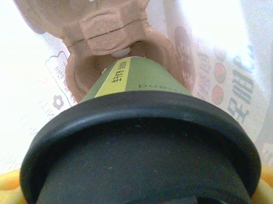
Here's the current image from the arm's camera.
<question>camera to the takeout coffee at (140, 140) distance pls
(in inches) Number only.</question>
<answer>2.4</answer>
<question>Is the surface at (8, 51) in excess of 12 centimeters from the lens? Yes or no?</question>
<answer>Yes</answer>
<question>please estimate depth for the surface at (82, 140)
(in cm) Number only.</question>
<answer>6.6</answer>
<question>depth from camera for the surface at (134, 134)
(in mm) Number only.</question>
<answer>63</answer>
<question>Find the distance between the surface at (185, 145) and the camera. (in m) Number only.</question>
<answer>0.061</answer>
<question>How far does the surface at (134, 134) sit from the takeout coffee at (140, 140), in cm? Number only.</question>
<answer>0.4</answer>
